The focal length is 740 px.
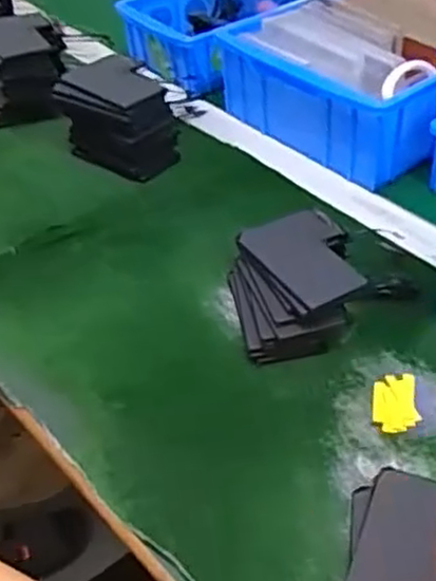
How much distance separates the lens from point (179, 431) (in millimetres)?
438

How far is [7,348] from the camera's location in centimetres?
50.3

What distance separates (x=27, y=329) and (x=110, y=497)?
0.521ft

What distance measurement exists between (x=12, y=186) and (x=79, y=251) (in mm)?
135

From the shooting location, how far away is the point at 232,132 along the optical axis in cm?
73.1

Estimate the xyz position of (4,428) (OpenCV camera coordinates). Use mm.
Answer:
(-266, 173, 932)

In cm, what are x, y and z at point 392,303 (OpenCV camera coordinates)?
(12.3, 0.9, 51.6)

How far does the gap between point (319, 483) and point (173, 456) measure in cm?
8.5

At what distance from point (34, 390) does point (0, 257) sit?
15.7 cm

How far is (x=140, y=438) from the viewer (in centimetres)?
43.5

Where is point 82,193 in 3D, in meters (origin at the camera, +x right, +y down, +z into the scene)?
(-0.118, -0.084, 0.660)

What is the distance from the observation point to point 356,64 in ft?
2.098

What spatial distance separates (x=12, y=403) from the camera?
1.539 ft

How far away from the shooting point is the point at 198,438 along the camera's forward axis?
17.07 inches

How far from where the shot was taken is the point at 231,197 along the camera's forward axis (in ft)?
2.057

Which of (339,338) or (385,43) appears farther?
(385,43)

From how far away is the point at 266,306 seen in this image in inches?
18.46

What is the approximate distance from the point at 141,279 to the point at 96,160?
0.567ft

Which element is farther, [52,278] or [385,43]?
[385,43]

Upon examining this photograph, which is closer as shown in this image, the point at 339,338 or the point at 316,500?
the point at 316,500

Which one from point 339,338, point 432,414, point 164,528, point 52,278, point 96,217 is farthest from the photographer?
point 96,217

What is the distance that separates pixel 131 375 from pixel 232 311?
92 mm

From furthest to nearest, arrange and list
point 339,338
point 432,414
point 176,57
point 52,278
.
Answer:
point 176,57
point 52,278
point 339,338
point 432,414
